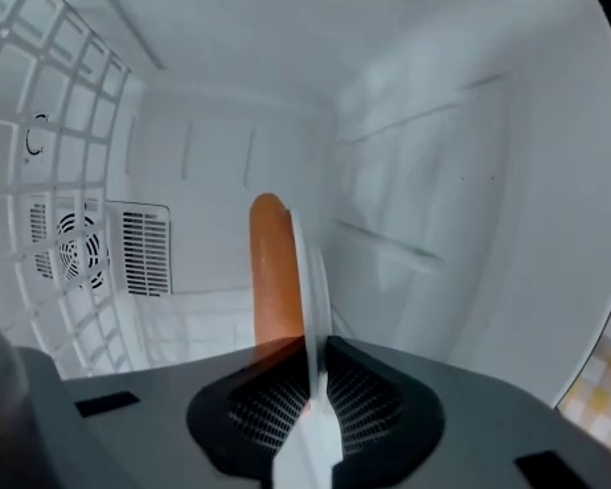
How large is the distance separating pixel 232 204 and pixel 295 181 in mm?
61

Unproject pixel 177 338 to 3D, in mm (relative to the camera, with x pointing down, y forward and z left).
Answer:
(103, 191, 142)

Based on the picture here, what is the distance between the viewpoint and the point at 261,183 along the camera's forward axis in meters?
0.173

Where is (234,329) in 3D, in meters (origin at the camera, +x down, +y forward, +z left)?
(0.092, 0.202, 0.077)

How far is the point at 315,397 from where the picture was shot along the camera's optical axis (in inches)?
3.88

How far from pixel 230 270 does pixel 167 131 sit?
13.9 centimetres

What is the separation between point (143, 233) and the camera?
16.1 cm

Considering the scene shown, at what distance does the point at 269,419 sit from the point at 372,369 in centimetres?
4.9

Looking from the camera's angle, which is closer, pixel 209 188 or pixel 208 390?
pixel 208 390

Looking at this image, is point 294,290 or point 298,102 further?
point 298,102

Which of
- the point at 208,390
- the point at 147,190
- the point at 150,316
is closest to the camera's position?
the point at 208,390

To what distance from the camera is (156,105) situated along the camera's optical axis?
0.135 meters

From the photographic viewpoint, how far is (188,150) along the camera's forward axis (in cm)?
15.3

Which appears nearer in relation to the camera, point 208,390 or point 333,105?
point 208,390

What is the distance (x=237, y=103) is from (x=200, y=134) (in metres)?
0.041

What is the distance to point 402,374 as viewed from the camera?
0.064 meters

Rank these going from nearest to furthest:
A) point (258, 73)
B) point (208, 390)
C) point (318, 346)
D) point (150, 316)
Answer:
point (208, 390) < point (318, 346) < point (258, 73) < point (150, 316)

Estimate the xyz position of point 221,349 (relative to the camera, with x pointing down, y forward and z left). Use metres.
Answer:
(0.118, 0.205, 0.096)

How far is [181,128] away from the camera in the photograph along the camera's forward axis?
14.7 cm

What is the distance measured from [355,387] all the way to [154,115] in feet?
0.805

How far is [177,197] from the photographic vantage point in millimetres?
161

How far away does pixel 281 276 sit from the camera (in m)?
0.115

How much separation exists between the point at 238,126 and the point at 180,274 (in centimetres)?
14.6
